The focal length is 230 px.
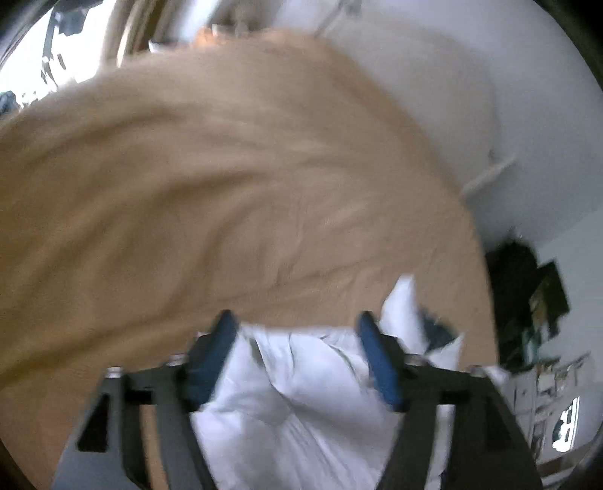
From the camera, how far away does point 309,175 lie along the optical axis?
1.014ft

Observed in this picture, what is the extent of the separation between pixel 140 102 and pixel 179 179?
14.0 cm

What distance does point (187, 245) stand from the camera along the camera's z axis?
17.8 centimetres

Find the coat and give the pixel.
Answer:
(301, 395)

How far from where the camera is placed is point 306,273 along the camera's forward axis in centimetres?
23.9

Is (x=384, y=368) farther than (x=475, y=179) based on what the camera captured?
No

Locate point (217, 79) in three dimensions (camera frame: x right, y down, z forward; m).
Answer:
(-0.132, -0.292, 0.292)

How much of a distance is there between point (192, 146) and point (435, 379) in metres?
0.27

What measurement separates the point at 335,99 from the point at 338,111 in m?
0.07

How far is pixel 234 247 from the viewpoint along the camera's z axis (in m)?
0.20

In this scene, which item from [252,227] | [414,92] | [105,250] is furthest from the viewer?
[414,92]

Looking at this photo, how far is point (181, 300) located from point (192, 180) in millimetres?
115

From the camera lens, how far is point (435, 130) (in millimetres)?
1048

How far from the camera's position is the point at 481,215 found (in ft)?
4.41

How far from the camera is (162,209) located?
0.571ft

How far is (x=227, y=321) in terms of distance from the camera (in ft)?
0.33

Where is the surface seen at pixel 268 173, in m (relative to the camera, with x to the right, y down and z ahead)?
(-0.034, -0.097, 0.266)

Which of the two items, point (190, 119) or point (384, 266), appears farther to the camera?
point (384, 266)
